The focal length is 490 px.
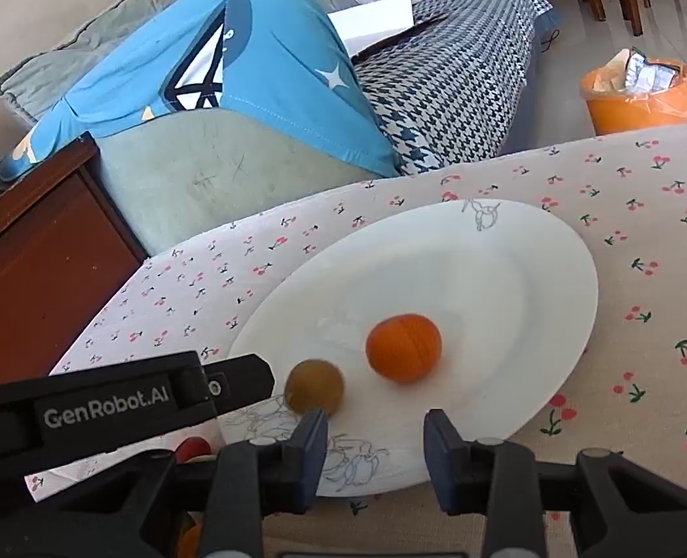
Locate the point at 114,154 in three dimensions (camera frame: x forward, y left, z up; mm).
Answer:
(488, 254, 140)

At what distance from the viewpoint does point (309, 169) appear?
1.361 ft

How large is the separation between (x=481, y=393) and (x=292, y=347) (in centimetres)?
12.3

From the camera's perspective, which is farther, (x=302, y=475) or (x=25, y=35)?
(x=25, y=35)

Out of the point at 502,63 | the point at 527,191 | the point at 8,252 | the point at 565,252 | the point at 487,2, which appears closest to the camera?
the point at 565,252

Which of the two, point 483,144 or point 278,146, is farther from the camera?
point 483,144

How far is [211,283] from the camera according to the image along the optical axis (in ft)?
1.340

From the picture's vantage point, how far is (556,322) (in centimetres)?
18.8

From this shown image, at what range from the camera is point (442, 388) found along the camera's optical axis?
0.201 meters

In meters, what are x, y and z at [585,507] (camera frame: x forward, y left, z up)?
(0.069, -0.041, -0.039)

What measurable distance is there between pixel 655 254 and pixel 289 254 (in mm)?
269

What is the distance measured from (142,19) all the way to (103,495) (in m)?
1.097

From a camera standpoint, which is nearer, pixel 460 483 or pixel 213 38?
pixel 460 483

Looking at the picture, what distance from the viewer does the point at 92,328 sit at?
448mm

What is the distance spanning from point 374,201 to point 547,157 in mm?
138

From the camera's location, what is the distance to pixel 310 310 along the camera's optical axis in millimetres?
294

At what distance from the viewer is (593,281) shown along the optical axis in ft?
0.622

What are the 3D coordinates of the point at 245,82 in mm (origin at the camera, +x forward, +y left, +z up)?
(377, 83, 164)

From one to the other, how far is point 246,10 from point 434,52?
417 millimetres

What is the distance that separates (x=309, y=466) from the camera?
0.332 ft

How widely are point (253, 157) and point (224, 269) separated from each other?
10.4 cm

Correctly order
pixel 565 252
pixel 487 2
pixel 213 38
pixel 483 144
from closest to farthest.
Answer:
1. pixel 565 252
2. pixel 213 38
3. pixel 483 144
4. pixel 487 2

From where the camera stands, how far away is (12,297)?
0.407 meters
